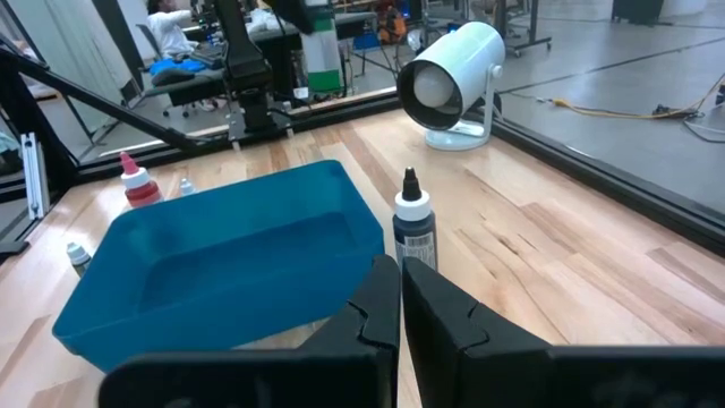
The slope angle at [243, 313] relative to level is 84 degrees.
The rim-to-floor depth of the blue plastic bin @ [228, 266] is 67 mm.
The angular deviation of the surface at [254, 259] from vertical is 90 degrees.
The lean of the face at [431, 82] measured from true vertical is 2 degrees.
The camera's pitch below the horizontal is 32 degrees.
